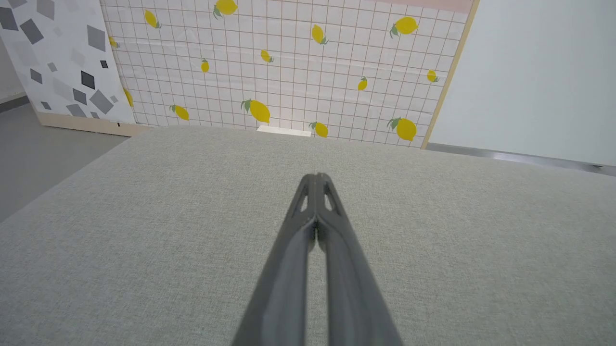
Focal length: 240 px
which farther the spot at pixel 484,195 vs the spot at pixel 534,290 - The spot at pixel 484,195
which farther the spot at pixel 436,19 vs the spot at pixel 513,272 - The spot at pixel 436,19
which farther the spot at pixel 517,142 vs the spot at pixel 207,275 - The spot at pixel 517,142
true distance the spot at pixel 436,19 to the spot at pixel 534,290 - 0.82 meters
